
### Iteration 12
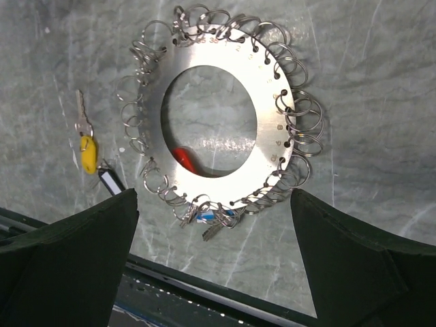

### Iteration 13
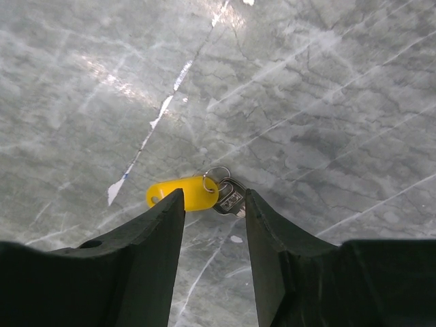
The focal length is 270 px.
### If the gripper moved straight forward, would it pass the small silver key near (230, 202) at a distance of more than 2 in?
No.

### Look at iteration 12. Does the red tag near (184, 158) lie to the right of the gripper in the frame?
No.

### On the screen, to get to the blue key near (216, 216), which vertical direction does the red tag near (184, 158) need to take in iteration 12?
Down.

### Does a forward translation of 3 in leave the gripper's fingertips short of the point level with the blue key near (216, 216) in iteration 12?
No.

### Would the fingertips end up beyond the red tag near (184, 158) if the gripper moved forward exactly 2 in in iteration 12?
No.

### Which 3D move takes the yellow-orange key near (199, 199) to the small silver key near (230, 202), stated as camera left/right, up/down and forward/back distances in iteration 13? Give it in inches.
Right: 0.7 in, down: 0.1 in, forward: 0.4 in.

